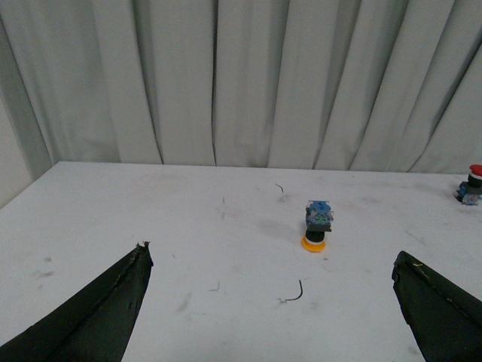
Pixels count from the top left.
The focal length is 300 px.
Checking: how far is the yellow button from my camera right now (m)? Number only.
0.443
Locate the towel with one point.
not found
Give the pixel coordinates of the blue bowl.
not in this picture
